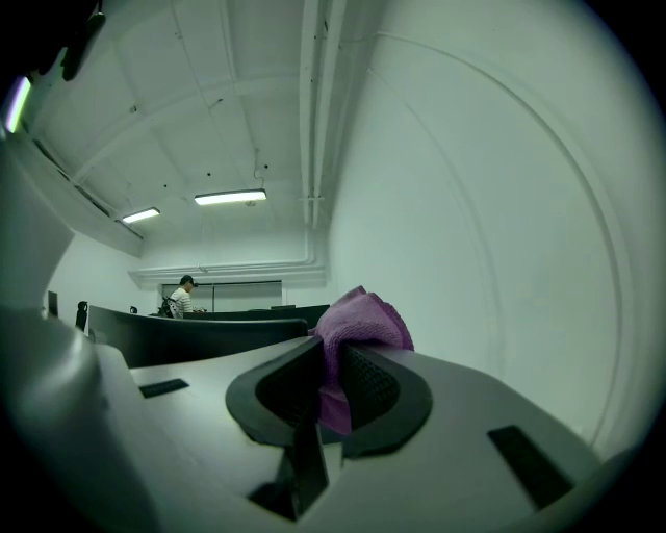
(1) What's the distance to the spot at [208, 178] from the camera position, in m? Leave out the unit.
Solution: 2.22
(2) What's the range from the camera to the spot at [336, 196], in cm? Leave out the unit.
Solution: 238
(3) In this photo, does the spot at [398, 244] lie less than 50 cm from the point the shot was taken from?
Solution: no
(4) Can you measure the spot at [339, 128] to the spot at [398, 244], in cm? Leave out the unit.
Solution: 187
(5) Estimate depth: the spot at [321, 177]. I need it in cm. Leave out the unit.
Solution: 195
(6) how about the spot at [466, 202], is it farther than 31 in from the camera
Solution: no
